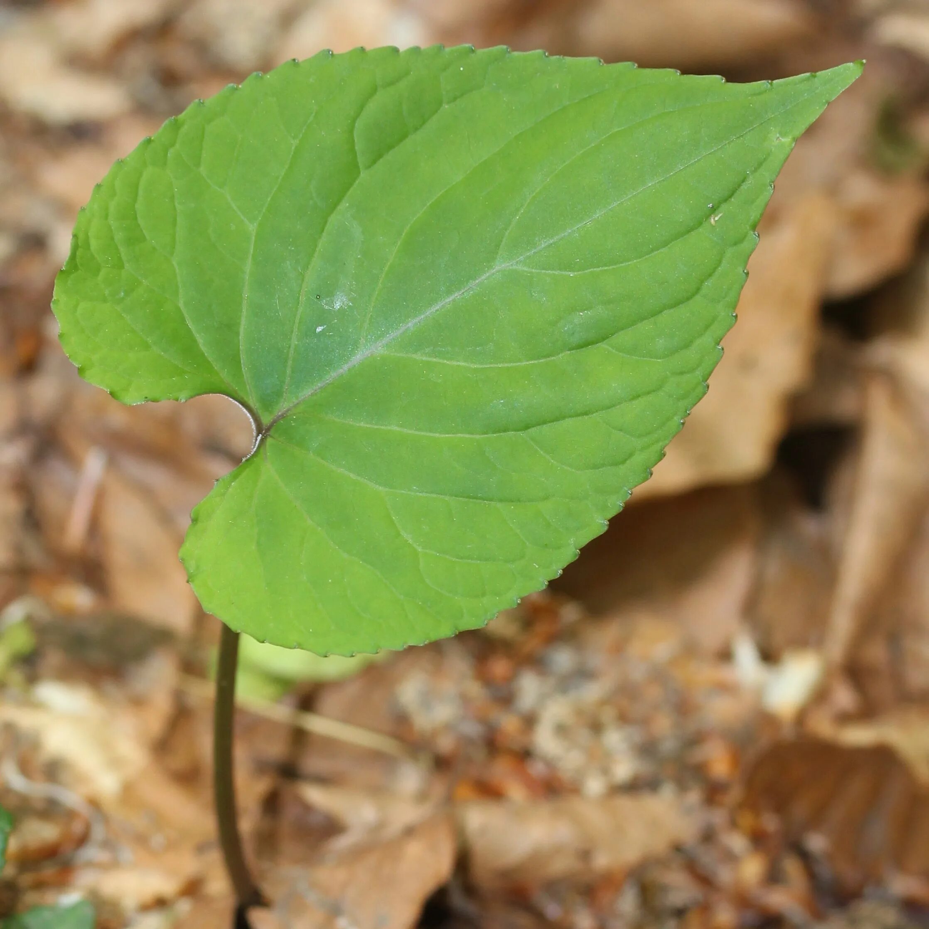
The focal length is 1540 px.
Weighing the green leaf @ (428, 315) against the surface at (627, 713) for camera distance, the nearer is the green leaf @ (428, 315).
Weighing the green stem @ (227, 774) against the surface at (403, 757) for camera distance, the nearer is the green stem @ (227, 774).
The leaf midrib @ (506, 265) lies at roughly 11 cm from the camera.
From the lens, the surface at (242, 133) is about 11 cm away.
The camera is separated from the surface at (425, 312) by 11 cm.
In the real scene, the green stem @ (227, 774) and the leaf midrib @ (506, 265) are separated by 5 cm, point to point.
